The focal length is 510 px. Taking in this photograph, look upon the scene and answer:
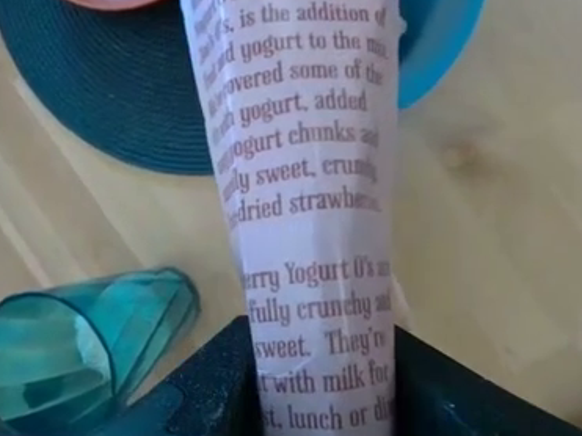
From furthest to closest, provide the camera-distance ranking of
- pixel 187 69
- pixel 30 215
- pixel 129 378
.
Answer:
pixel 30 215
pixel 187 69
pixel 129 378

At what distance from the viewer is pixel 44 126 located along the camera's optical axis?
0.428 meters

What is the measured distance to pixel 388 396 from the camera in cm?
7.6

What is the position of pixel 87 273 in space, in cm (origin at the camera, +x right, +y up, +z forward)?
(-17.9, -4.9, 43.3)

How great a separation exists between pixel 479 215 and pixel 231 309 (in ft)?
0.662

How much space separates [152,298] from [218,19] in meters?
0.283

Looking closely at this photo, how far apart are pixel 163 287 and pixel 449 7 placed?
0.264 m

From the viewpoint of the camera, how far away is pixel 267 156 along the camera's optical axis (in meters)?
0.075

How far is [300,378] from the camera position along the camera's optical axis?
7.2 centimetres

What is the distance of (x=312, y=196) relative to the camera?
0.073 m

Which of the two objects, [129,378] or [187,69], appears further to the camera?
[187,69]

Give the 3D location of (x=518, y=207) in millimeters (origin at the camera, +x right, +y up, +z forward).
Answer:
(157, 7, 362)

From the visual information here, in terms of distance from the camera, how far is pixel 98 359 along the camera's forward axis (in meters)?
0.343

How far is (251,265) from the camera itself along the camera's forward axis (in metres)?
0.075

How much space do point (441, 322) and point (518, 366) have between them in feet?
0.203

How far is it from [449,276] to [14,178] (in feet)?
1.228

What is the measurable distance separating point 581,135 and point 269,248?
34.4 centimetres

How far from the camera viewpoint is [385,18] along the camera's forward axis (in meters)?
0.081

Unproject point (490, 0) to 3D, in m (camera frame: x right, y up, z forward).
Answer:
(0.132, 0.145, 0.355)

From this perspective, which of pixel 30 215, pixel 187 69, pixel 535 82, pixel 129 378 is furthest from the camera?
pixel 30 215

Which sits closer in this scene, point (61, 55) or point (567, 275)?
point (567, 275)

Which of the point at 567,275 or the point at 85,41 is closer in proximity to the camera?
the point at 567,275

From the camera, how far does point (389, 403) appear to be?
2.98 inches
